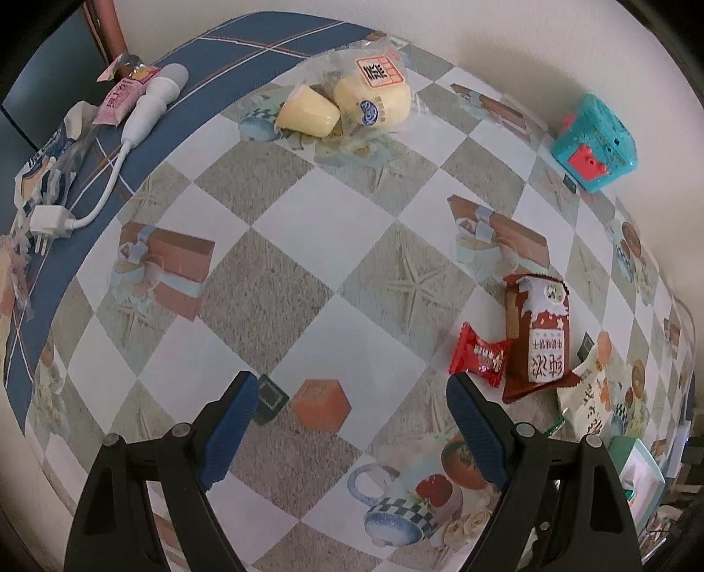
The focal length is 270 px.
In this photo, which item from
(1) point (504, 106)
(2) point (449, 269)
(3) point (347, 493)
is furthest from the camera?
(1) point (504, 106)

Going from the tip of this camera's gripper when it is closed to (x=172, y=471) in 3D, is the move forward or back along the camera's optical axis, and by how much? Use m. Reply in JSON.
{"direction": "back", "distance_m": 0.080}

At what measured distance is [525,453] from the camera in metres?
0.06

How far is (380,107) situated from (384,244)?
9.3 cm

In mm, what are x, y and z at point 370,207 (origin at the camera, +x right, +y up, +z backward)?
(12, 60, -163)

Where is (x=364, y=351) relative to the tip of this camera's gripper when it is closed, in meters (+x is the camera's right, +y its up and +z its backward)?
(0.008, 0.009, -0.014)

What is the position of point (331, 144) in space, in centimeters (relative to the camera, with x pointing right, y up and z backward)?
(-1.4, 11.4, -17.2)

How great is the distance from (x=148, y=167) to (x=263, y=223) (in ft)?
0.43

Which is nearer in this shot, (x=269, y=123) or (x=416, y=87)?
(x=269, y=123)

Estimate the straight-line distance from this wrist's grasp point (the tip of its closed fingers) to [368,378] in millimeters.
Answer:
16

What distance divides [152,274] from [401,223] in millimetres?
165

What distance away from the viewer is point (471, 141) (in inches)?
7.38

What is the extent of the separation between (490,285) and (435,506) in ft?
0.48

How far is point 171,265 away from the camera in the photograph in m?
0.14

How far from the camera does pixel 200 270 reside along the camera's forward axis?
14.5 centimetres

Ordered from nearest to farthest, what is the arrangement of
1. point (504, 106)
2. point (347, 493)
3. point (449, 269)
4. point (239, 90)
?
point (347, 493), point (449, 269), point (239, 90), point (504, 106)

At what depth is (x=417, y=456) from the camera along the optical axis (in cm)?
13.4

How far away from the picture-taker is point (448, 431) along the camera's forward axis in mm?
139

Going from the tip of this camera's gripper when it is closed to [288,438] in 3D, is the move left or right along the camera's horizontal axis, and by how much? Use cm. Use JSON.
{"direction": "left", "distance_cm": 3.4}

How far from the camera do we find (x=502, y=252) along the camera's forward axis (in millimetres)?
166

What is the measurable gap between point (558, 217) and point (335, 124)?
0.20m

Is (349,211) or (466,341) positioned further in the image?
(349,211)

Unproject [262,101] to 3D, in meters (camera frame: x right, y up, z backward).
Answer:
(-0.077, 0.175, -0.178)

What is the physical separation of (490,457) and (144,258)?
0.21 metres

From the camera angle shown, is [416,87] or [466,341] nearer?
[466,341]

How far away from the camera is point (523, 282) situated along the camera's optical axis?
14.1 centimetres

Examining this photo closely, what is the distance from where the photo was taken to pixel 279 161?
0.17 m
